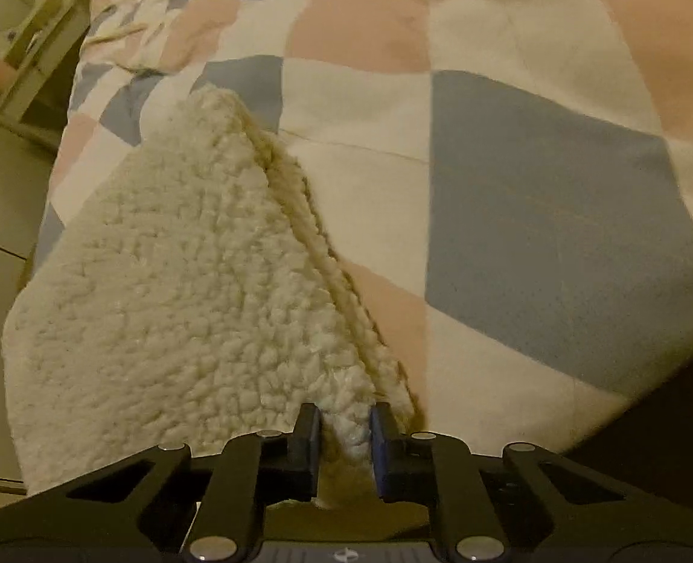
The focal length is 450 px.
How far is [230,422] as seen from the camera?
171mm

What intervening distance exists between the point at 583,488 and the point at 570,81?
0.675ft

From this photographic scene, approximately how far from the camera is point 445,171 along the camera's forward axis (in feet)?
0.725

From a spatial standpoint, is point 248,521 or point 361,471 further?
point 361,471

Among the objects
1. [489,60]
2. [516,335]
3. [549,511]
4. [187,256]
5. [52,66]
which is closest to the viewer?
[549,511]

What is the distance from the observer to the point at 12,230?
141.9 centimetres

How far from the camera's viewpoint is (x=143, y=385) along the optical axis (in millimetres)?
196

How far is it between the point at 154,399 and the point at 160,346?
0.083 ft

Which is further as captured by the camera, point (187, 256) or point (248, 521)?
point (187, 256)

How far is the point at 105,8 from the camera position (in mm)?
992

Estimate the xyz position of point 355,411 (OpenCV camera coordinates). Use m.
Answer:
(0.003, 0.042, 0.141)

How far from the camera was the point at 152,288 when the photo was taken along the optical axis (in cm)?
20.8

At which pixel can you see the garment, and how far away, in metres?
(184, 279), 0.199 metres

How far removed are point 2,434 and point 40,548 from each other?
1.382 m

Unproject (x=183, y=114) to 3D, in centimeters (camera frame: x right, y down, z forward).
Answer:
(-9.2, -9.7, 23.5)

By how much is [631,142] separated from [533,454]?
6.55 inches

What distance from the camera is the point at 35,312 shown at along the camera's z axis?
0.862 feet

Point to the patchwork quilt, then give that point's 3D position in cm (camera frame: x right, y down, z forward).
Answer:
(563, 220), at (9.4, -2.8, 18.1)

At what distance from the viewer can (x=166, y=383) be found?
0.189 metres
